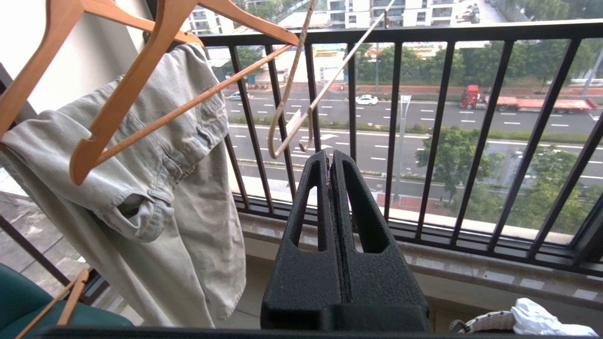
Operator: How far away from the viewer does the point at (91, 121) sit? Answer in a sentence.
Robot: The z-distance from the camera to the point at (91, 121) is 438 mm.
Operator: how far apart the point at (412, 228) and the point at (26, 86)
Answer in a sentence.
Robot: From the point at (412, 228) to the point at (26, 86) it is 1257 mm.
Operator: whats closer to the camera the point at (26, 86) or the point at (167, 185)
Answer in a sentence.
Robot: Between the point at (26, 86) and the point at (167, 185), the one that comes first in depth is the point at (26, 86).
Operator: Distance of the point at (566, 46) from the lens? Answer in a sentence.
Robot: The point at (566, 46) is at a depth of 718 mm.
